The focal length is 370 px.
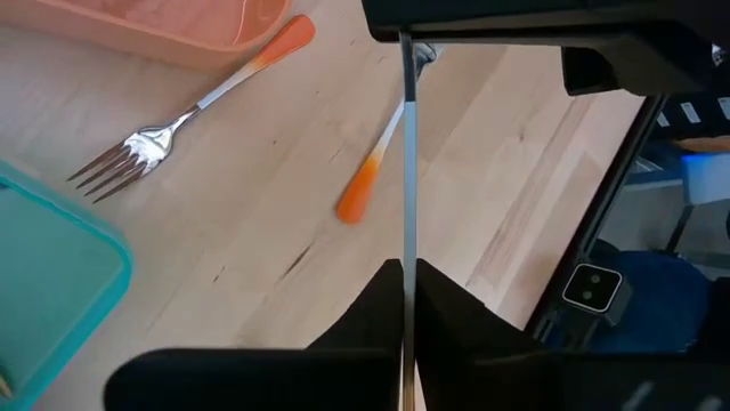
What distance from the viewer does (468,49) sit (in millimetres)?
312

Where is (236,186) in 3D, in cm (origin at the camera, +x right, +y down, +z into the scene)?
(-8.5, -1.4, 23.8)

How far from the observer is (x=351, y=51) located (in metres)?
0.27

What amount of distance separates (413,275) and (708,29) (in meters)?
0.07

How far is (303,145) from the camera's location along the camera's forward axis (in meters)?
0.26

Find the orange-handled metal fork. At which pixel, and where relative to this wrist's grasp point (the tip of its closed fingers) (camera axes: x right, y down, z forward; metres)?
[151, 145], offset (-0.137, -0.056, 0.105)

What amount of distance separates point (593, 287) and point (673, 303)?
0.26 meters

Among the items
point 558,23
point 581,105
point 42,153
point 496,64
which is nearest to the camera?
point 558,23

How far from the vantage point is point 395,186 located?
28.8cm

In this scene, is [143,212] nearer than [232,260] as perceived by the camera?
Yes

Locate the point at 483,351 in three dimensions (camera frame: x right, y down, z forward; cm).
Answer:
(1.8, 2.2, 5.7)

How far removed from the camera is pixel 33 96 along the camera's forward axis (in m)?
0.19

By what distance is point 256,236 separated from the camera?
0.24 meters

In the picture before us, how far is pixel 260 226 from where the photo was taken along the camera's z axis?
0.25 metres

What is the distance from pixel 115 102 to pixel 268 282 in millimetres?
140

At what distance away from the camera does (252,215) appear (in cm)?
24.3

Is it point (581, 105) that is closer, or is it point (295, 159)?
point (295, 159)

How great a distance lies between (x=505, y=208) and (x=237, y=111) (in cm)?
24.2
